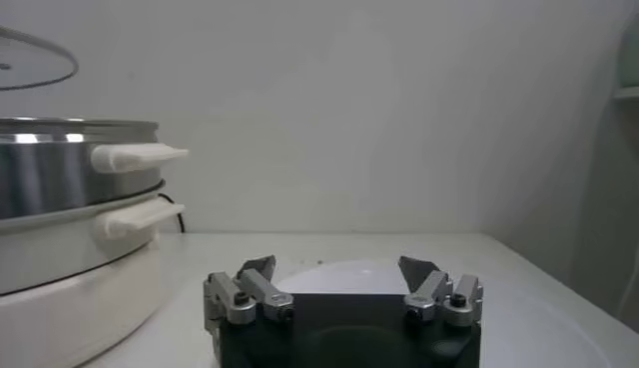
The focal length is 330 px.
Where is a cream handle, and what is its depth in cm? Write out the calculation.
Position in the image: (116, 159)
Opposite edges: (91, 159), (183, 156)
Size in pixels = sqrt((183 - 91)^2 + (159 - 156)^2) = 92 px
Actual size: about 8.5 cm
Depth = focal length * actual size / size in pixels = 330 * 8.5 / 92 = 30.5 cm
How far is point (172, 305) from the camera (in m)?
0.409
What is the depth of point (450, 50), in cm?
60.8
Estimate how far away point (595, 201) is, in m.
0.655
